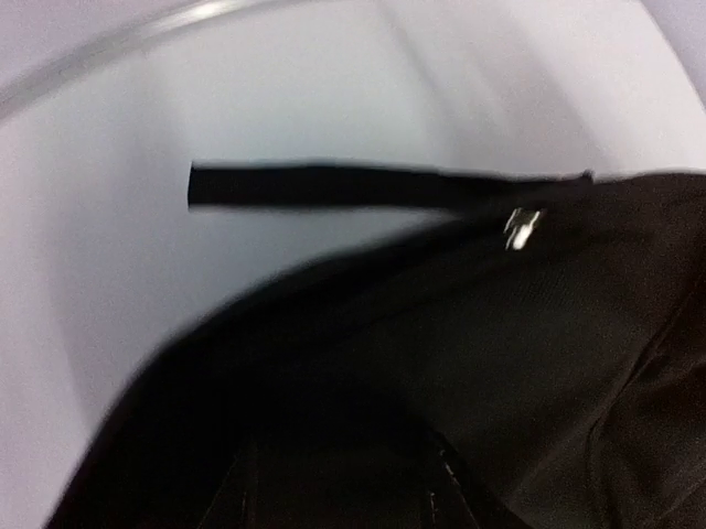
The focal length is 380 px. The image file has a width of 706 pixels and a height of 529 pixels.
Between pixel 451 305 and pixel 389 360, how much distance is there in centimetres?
3.5

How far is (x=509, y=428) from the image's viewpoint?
14.8 cm

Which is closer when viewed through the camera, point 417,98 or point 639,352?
point 639,352

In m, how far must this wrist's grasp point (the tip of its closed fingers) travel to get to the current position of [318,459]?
0.049

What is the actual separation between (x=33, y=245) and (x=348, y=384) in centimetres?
19.4

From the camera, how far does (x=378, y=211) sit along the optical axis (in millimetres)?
209

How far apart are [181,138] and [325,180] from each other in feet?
0.288

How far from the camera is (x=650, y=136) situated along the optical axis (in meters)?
0.279

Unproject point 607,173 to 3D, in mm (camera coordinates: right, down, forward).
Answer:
(219, -70, 254)

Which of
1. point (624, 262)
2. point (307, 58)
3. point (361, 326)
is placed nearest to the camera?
point (361, 326)

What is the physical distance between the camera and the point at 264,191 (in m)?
0.199

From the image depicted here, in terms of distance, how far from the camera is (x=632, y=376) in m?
0.165

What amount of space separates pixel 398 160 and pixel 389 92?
0.049 metres

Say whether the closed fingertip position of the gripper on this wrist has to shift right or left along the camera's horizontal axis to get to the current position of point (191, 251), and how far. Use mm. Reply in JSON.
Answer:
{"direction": "left", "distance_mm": 80}

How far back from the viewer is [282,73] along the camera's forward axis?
0.699ft

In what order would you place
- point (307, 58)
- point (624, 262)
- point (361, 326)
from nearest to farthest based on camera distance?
point (361, 326) < point (624, 262) < point (307, 58)

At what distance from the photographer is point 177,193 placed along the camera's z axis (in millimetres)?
190

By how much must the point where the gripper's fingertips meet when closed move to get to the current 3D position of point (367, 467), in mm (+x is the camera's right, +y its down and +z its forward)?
(9, 33, 41)

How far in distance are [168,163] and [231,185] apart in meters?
0.040

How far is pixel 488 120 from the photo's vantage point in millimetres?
236

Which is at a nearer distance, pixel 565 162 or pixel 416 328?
pixel 416 328

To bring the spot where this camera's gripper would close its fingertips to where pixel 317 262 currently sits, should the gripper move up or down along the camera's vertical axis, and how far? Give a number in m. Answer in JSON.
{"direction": "up", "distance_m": 0.049}

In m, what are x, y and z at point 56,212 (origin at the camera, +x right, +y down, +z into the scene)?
(-0.167, -0.027, 0.174)

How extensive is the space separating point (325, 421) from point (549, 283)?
12.1 cm

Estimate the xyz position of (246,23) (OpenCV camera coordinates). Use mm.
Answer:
(-66, -159, 215)

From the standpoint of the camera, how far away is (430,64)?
23.5 cm
